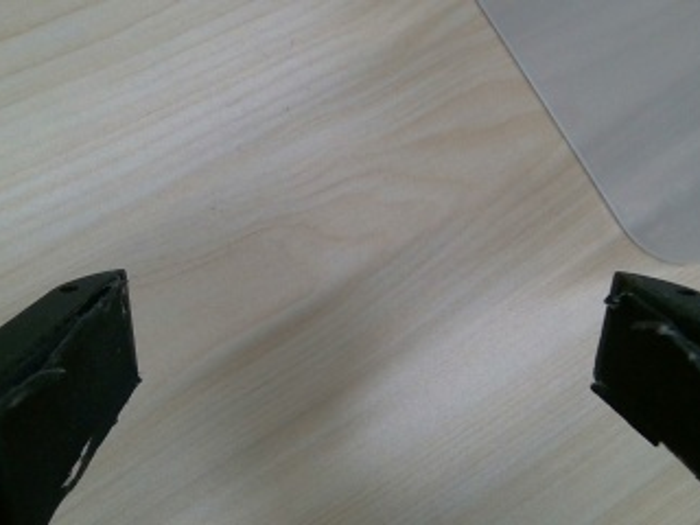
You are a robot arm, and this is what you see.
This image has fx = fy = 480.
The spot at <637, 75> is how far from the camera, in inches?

8.0 in

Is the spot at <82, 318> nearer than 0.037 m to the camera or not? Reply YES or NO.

NO

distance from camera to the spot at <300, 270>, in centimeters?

17.2 cm

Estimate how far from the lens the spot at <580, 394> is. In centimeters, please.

18.3 cm

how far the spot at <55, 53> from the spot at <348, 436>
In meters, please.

0.176 m

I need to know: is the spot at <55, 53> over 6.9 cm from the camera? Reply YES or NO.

YES

